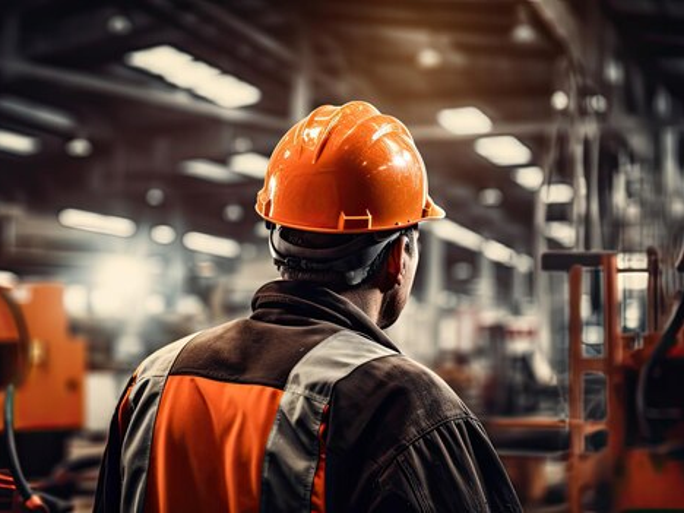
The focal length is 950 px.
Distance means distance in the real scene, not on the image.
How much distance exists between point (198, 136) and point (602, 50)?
24.0 ft

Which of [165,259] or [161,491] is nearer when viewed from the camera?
[161,491]

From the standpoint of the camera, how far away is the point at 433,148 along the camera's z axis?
562 inches

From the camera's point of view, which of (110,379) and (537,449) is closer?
(537,449)

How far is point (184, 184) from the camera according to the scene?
15.3 metres

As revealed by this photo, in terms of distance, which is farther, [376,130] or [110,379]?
[110,379]

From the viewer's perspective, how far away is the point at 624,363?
10.4 ft

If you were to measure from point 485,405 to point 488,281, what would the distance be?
1065cm

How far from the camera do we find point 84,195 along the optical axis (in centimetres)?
1451

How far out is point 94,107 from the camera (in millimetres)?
12749

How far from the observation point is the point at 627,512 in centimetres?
314

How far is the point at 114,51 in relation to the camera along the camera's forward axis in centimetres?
989

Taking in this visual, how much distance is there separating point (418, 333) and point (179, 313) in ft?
25.7

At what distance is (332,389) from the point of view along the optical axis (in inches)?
62.4

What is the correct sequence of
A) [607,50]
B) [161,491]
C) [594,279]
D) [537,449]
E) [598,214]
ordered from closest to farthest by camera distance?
[161,491] → [594,279] → [598,214] → [537,449] → [607,50]

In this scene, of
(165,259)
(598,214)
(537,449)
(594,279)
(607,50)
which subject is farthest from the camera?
(165,259)

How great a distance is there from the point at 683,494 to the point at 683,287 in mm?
661

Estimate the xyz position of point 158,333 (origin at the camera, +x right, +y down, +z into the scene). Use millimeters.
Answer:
(-2541, 1074, 13027)

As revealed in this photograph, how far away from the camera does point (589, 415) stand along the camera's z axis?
3.12 m

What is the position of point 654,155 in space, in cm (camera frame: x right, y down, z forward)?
(296, -96, 912)

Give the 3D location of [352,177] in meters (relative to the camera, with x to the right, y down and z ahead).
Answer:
(0.02, -0.16, 1.87)

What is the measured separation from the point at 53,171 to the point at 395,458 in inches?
546

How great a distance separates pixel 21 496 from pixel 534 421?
12.4ft
